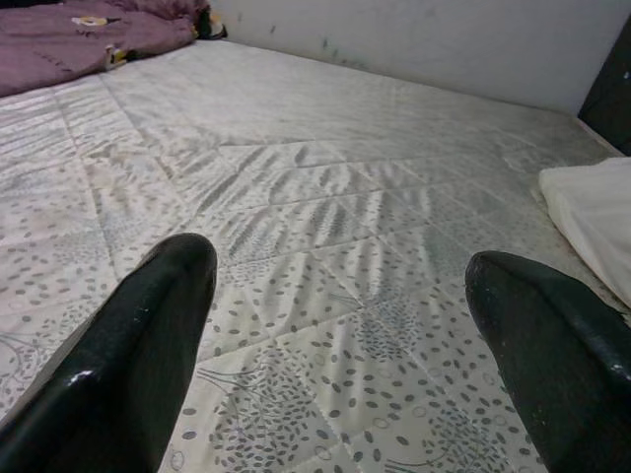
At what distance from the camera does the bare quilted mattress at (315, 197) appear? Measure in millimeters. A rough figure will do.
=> 547
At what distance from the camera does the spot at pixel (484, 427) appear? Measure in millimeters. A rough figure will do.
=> 295
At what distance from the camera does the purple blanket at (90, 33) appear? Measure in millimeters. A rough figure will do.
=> 1001
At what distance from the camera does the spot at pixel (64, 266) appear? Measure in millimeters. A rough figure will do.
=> 363
